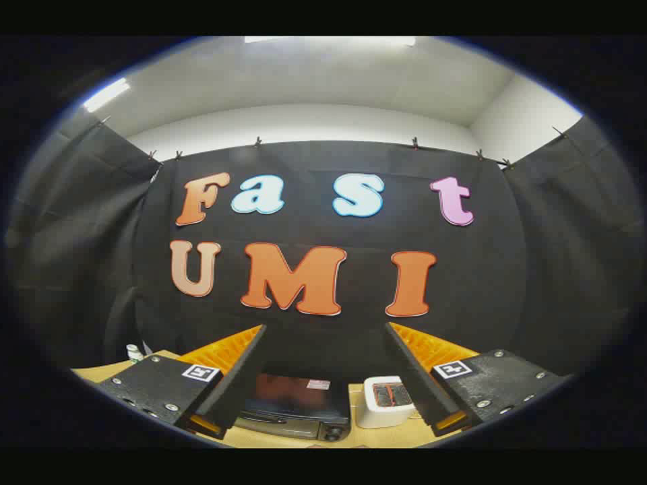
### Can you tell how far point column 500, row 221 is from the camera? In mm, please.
706

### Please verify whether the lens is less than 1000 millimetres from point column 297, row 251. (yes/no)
Yes.

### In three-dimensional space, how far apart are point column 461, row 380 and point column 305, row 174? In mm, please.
869

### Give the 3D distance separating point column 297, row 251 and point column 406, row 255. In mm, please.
380

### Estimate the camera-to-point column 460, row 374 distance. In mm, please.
63

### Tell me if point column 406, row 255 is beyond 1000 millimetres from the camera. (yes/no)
No.

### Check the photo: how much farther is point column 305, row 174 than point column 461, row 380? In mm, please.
774

